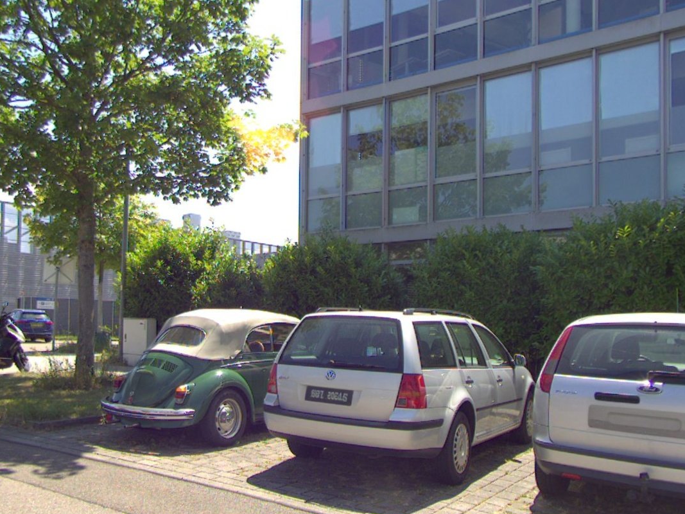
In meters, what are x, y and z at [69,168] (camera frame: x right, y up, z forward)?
(-4.44, 1.41, 9.93)

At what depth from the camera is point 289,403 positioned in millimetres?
5436

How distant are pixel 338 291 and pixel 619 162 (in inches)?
258

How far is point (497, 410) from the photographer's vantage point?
6.86 m

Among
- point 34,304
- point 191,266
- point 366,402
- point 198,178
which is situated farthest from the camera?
point 34,304

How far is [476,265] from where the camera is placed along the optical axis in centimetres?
1178

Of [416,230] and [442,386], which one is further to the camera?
[416,230]

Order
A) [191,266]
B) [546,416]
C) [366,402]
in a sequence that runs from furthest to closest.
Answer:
[191,266]
[366,402]
[546,416]

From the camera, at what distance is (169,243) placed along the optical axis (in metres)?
15.0

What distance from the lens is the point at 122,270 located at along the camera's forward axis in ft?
50.0

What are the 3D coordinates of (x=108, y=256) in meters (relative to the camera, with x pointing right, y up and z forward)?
(-7.76, 0.05, 20.18)

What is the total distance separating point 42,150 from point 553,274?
8.19 metres

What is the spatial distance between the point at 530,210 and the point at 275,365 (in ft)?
34.5

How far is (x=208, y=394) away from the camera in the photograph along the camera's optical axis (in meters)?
6.55

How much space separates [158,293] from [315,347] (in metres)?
9.90

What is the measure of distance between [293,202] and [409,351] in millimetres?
13082

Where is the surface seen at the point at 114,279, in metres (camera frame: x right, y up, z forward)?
(-5.83, -0.52, 15.57)

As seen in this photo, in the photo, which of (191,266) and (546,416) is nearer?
(546,416)

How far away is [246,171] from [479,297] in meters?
4.67

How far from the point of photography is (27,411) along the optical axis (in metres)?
6.97

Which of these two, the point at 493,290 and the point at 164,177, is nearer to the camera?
the point at 164,177

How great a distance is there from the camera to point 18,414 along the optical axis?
690 cm

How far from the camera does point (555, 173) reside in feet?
48.8
